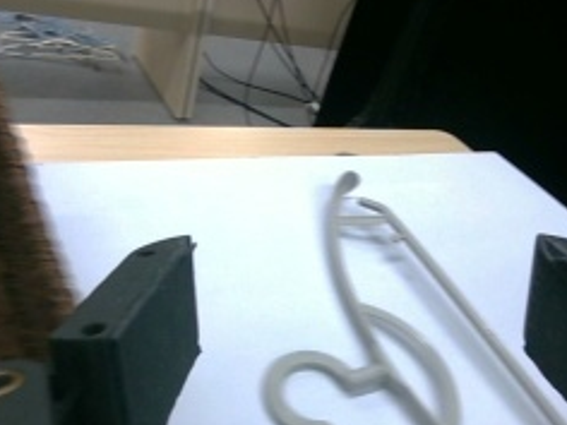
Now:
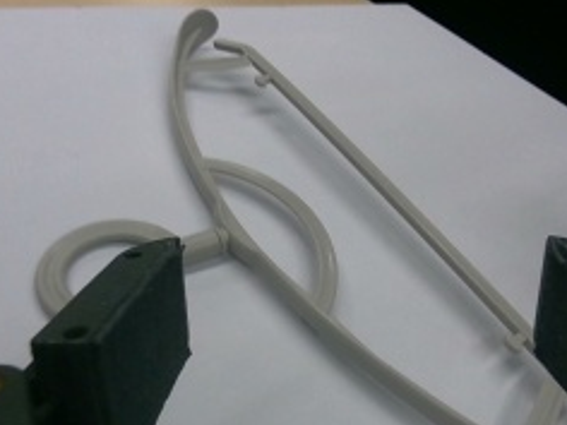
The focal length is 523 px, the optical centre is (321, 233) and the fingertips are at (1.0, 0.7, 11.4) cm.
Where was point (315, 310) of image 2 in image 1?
out of view
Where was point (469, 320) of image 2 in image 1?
out of view
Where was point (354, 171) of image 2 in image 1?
[464, 317]
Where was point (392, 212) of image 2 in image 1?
[494, 355]
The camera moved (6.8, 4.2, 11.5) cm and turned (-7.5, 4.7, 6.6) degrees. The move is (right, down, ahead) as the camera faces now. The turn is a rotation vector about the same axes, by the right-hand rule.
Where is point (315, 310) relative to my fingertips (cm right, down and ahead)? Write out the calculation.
Same point in image 1: out of view, so can't triangulate
Depth by eye ~ 24.6 cm
Right of the camera = (x - centre x) * depth / focal length = (315 - 321) * 24.6 / 523 = -0.3 cm
Down from the camera = (y - centre y) * depth / focal length = (310 - 233) * 24.6 / 523 = 3.6 cm
Offset = (right, down, depth) - fingertips = (-0.3, 3.6, 24.6) - (1.0, 0.7, 11.4) = (-1.3, 2.9, 13.2) cm
If I closed now, would that point be between the fingertips? no
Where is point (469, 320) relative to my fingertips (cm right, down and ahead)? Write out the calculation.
Same point in image 1: out of view, so can't triangulate
Depth by eye ~ 28.4 cm
Right of the camera = (x - centre x) * depth / focal length = (469 - 321) * 28.4 / 523 = 8.0 cm
Down from the camera = (y - centre y) * depth / focal length = (320 - 233) * 28.4 / 523 = 4.7 cm
Offset = (right, down, depth) - fingertips = (8.0, 4.7, 28.4) - (1.0, 0.7, 11.4) = (7.0, 4.0, 17.0) cm
If I closed now, would that point be between the fingertips? no
